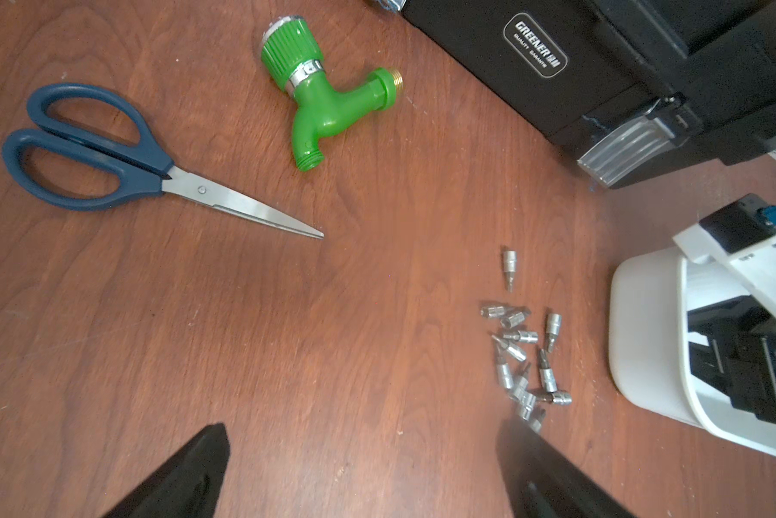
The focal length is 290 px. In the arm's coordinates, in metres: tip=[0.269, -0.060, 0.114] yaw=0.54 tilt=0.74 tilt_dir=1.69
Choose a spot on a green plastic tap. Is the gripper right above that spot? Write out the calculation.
Green plastic tap: pixel (330, 102)
Going straight down, the gripper lands at: (309, 380)
Error right in the picture ~ 0.002 m
Error up in the picture ~ 0.173 m
Picture right, in the arm's axes = (cos(yaw), sin(yaw)) = (cos(0.54), sin(0.54)) = (0.858, 0.514)
Picture up, in the arm's axes = (-sin(yaw), cos(yaw)) = (-0.514, 0.858)
Move = error right * picture right + error up * picture up = 0.002 * (0.858, 0.514) + 0.173 * (-0.514, 0.858) = (-0.087, 0.149) m
New position = tip + move = (0.269, -0.060) + (-0.087, 0.149) = (0.182, 0.089) m
Length of the move = sqrt((-0.087)**2 + 0.149**2) = 0.173 m
Lined up (within 0.02 m)? 0.173 >= 0.02, so no
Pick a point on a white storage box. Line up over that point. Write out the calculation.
White storage box: pixel (643, 341)
Going straight down, the gripper lands at: (309, 380)
Error right in the picture ~ 0.290 m
Error up in the picture ~ 0.021 m
Picture right, in the arm's axes = (cos(yaw), sin(yaw)) = (cos(0.54), sin(0.54)) = (0.858, 0.514)
Picture up, in the arm's axes = (-sin(yaw), cos(yaw)) = (-0.514, 0.858)
Move = error right * picture right + error up * picture up = 0.290 * (0.858, 0.514) + 0.021 * (-0.514, 0.858) = (0.238, 0.167) m
New position = tip + move = (0.269, -0.060) + (0.238, 0.167) = (0.507, 0.107) m
Length of the move = sqrt(0.238**2 + 0.167**2) = 0.291 m
Lined up to begin with (within 0.02 m)? 0.291 >= 0.02, so no
